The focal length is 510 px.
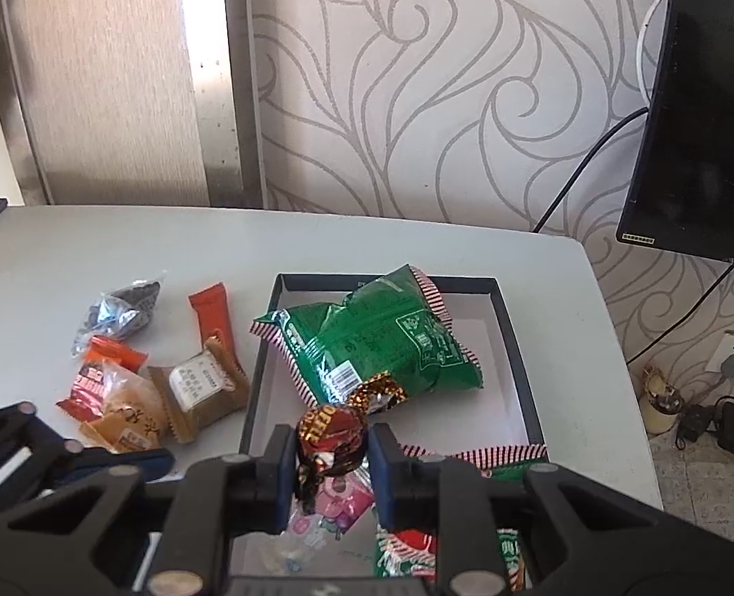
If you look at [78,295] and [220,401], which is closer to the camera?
[220,401]

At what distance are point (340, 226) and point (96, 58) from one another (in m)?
0.359

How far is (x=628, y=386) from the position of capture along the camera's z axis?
1.159 ft

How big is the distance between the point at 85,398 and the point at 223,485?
0.942 ft

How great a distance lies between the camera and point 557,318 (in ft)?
1.347

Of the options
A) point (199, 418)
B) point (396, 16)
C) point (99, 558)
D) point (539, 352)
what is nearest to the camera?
point (99, 558)

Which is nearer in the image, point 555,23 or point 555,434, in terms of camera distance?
point 555,434

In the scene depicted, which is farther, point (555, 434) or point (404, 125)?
point (404, 125)

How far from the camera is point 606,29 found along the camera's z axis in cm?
45.6

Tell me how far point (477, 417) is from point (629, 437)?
11.4 cm

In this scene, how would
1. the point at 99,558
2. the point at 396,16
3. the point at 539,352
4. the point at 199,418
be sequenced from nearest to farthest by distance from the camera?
the point at 99,558 < the point at 199,418 < the point at 539,352 < the point at 396,16

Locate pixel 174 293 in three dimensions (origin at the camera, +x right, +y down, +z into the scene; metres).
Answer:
(-0.165, -0.005, 0.422)

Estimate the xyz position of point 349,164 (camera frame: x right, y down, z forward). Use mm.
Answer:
(-20, -161, 609)

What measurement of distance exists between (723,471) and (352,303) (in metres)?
0.746

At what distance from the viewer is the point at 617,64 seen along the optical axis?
478 millimetres

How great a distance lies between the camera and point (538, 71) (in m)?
0.503

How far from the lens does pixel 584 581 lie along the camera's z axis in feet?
0.176

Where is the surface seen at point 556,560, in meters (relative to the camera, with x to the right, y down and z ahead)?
(0.028, 0.038, 0.064)

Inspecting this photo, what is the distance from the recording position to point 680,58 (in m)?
0.389

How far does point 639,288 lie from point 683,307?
8.9cm

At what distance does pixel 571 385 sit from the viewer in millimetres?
353

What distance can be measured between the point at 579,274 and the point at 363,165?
286 millimetres

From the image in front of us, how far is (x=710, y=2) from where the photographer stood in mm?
343
